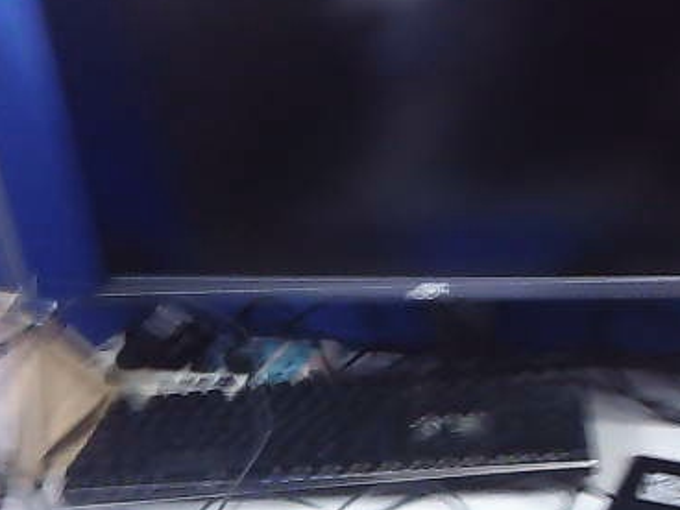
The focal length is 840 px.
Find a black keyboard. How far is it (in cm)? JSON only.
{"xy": [374, 429], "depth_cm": 68.2}
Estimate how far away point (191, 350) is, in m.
0.830
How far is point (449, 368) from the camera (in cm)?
73.9
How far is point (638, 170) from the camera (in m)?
0.587
